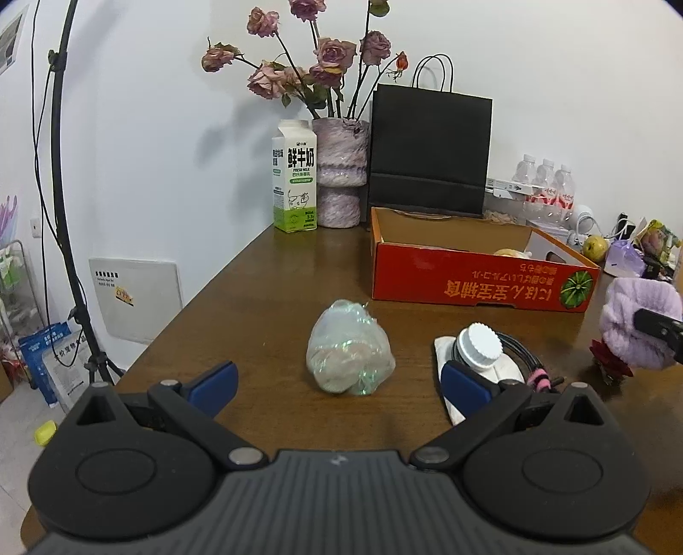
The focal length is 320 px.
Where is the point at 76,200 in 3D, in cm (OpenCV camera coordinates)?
(-95.1, -30.4, 82.4)

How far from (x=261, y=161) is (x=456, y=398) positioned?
775 millimetres

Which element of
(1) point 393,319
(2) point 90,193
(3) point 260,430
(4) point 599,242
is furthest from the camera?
(2) point 90,193

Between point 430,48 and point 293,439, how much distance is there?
2.743 ft

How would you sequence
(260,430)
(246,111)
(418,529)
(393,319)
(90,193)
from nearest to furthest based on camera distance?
1. (418,529)
2. (260,430)
3. (393,319)
4. (246,111)
5. (90,193)

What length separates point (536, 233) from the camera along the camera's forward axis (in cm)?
52.8

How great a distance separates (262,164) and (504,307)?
66.0cm

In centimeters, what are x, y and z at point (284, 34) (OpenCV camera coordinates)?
(-14.0, -63.2, 61.5)

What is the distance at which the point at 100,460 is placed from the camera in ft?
0.149

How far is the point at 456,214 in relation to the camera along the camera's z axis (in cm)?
65.7

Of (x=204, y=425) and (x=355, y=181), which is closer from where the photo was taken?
(x=204, y=425)

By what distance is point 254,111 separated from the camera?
70.7 cm

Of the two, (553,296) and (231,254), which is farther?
(231,254)

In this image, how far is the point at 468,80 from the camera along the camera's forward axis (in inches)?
24.59

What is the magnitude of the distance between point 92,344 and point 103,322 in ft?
1.856

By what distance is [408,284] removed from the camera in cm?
37.0

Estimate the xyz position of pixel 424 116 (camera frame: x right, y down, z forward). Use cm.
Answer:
(17.8, -35.3, 58.6)

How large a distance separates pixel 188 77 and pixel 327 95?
445 millimetres

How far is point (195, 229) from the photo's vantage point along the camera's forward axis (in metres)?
0.846

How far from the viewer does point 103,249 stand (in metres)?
0.896

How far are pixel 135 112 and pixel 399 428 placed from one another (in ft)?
3.386

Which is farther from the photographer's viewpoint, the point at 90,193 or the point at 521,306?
the point at 90,193

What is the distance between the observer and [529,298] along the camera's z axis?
364mm
